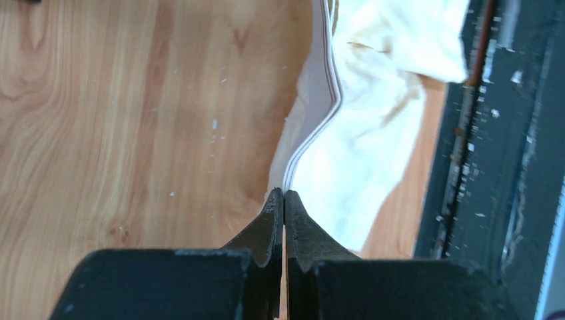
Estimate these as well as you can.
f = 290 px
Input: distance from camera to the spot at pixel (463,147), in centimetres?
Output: The spot at pixel (463,147) sits about 30 centimetres away.
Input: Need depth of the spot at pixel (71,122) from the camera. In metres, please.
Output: Looks like 0.23 metres.
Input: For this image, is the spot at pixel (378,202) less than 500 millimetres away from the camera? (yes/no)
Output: Yes
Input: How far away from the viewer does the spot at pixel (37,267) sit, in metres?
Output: Close to 0.24 metres.
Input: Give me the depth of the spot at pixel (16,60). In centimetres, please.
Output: Roughly 22 centimetres from the viewpoint.
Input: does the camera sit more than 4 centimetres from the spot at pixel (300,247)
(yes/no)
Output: Yes
